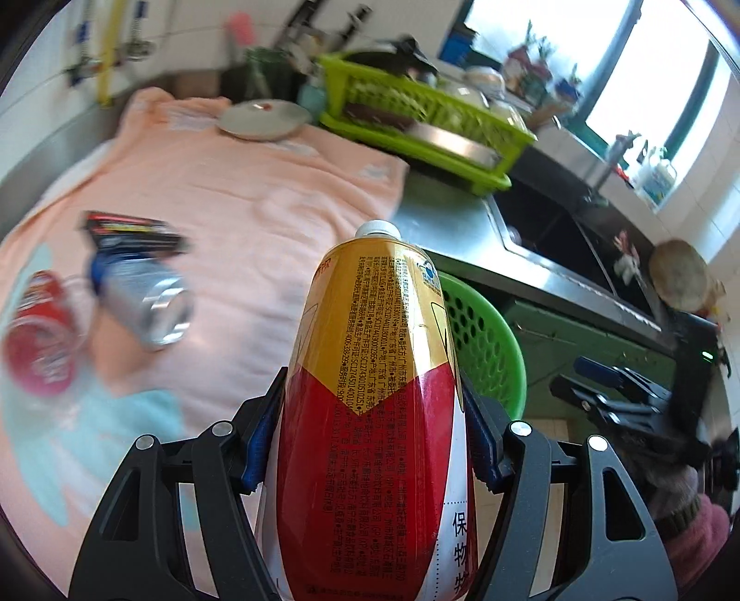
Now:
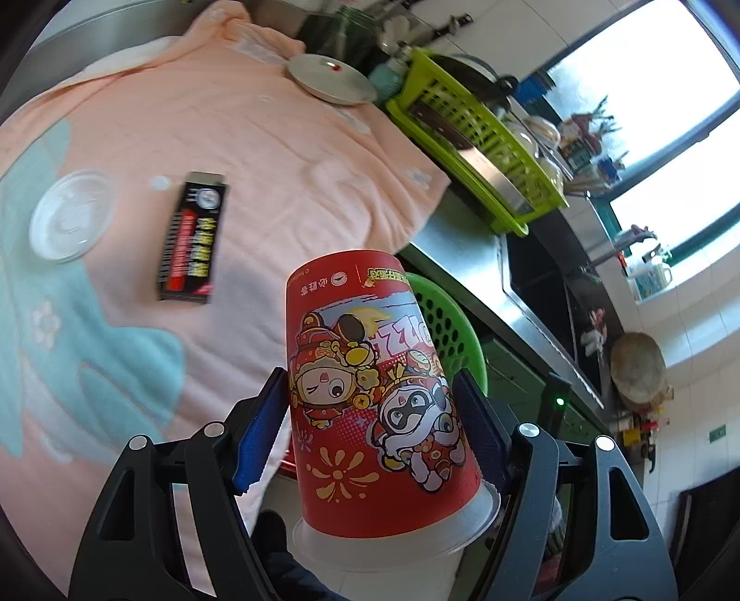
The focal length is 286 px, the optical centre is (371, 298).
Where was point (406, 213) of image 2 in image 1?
[367, 210]
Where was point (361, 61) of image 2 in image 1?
[289, 90]
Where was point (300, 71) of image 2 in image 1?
[232, 124]
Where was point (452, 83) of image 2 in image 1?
[366, 72]
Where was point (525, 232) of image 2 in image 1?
[508, 183]
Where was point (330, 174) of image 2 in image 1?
[280, 203]
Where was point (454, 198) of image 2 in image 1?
[424, 178]
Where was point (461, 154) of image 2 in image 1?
[408, 133]
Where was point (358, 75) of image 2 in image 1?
[288, 105]
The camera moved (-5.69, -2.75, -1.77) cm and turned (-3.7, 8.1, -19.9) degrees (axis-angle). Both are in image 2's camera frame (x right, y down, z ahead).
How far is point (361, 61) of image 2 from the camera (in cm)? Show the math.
Match in image 1: (289, 90)
Lens distortion: too large to triangulate
Depth by eye: about 49.2 cm
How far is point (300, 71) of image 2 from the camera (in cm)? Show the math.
Match in image 1: (232, 124)
Lens distortion: too large to triangulate
Depth by eye: about 38.0 cm
